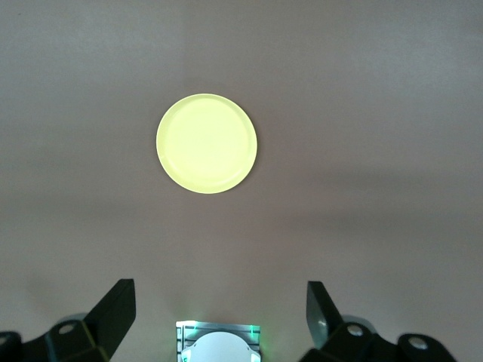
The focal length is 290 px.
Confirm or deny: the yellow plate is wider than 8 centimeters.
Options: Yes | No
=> Yes
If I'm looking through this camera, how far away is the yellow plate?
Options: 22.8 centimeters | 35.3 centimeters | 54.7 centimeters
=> 54.7 centimeters
